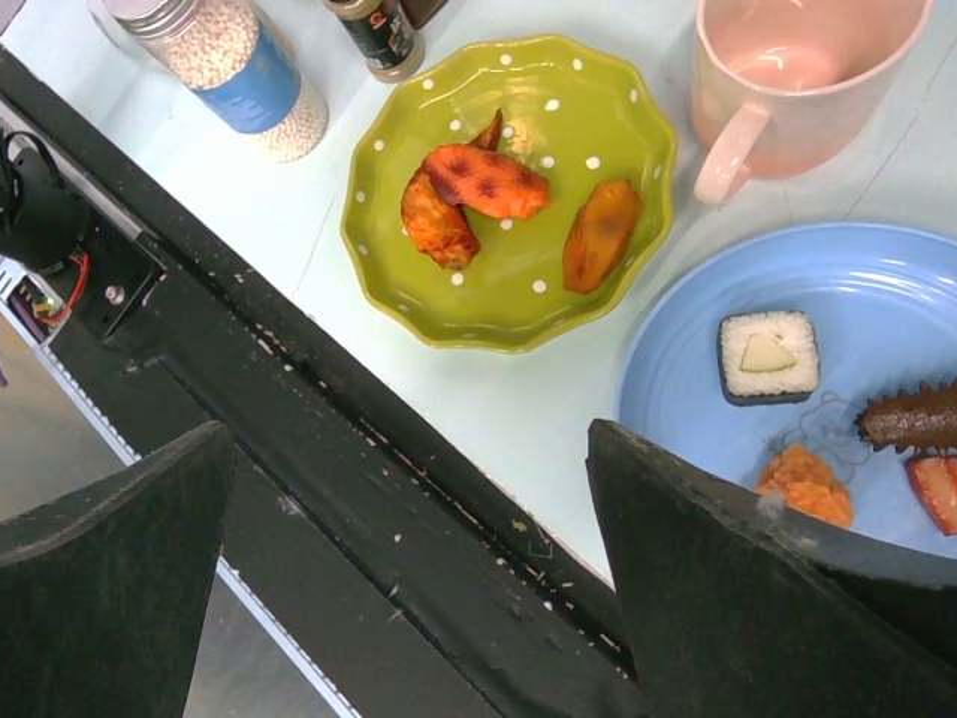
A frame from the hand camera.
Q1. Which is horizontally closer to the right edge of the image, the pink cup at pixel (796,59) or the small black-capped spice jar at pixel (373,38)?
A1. the pink cup

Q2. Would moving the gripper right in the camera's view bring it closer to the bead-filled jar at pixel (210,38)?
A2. no

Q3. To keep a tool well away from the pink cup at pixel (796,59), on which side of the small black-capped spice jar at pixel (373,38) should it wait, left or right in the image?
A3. left

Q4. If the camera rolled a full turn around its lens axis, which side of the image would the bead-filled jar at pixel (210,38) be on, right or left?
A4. left

